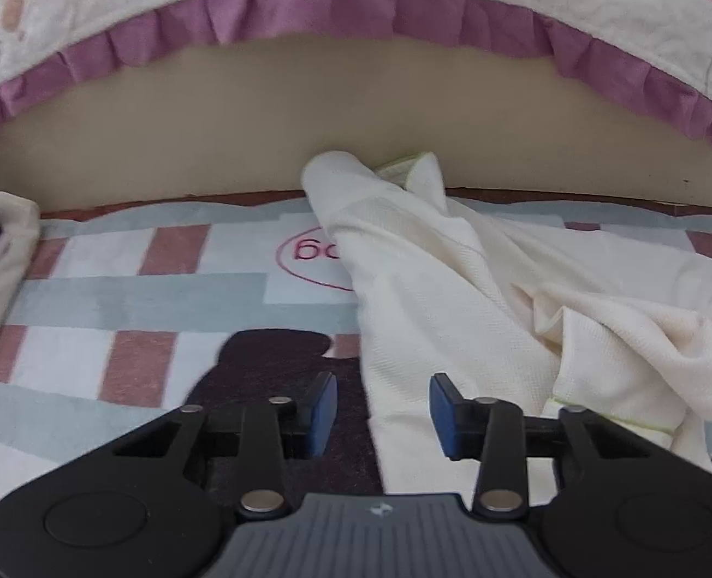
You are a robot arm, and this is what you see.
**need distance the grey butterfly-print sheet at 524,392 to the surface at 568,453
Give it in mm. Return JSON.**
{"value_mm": null}

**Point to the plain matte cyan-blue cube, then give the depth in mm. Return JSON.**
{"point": null, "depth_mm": null}

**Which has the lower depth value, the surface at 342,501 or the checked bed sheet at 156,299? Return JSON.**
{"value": "surface at 342,501"}

